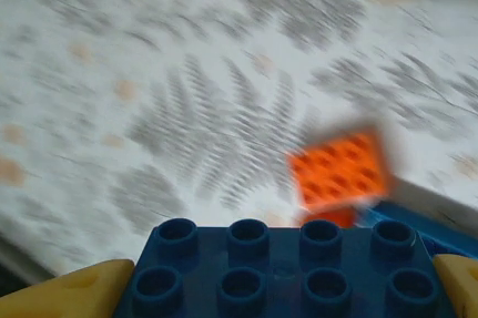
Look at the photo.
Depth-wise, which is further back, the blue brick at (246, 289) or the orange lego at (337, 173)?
The orange lego.
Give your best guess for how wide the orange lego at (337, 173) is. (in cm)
3.3 cm.
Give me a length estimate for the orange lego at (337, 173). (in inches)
1.9 in.
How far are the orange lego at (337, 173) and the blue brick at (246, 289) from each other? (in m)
0.149 m.
